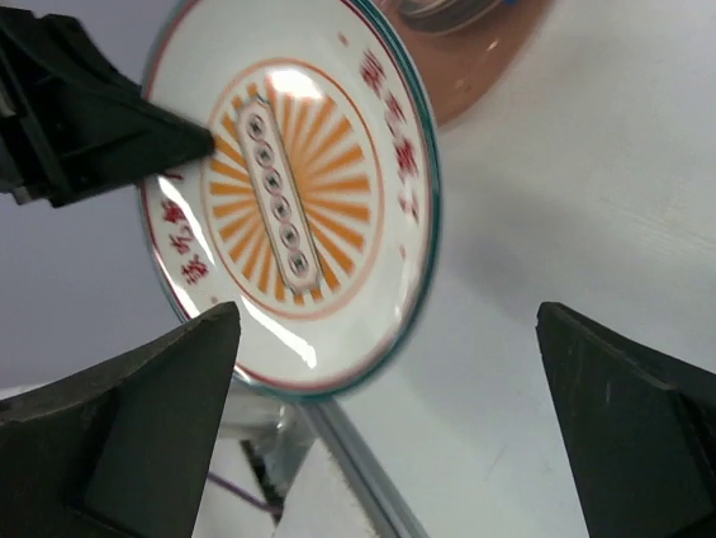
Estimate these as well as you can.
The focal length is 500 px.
1. Left or right of the gripper: the plate at pixel 306,223?
Left.
2. Give the along-axis distance from the fingertip plane to the plate at pixel 306,223.
8.5 cm.
